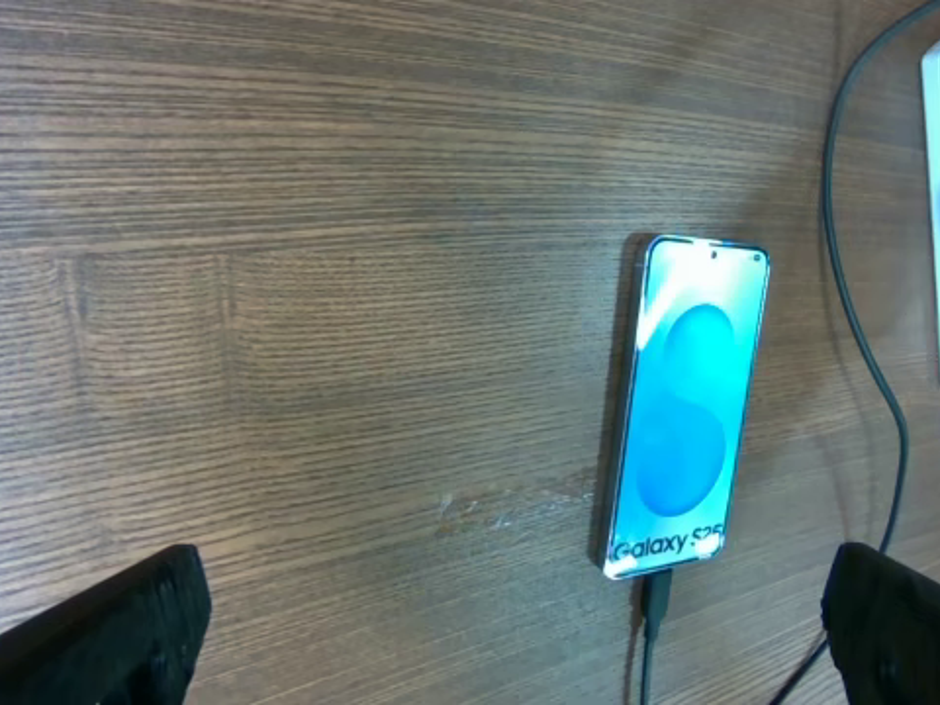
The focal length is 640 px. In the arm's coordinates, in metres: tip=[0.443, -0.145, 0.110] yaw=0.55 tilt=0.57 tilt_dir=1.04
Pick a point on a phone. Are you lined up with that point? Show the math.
Phone: pixel (686, 431)
Where the gripper would land: (326, 390)
Offset right in the image ≈ 0.149 m
Offset up in the image ≈ -0.035 m
Image right, in the arm's axes = (cos(yaw), sin(yaw)) = (cos(0.55), sin(0.55)) = (0.853, 0.523)
Image up, in the arm's axes = (-sin(yaw), cos(yaw)) = (-0.523, 0.853)
Move = offset right · image right + offset up · image up = 0.149 · (0.853, 0.523) + (-0.035) · (-0.523, 0.853) = (0.145, 0.048) m
Target = tip + move = (0.443, -0.145) + (0.145, 0.048) = (0.588, -0.097) m
Distance to move = √(0.145² + 0.048²) = 0.153 m
Lined up (within 0.02 m)? 0.153 ≥ 0.02, so no
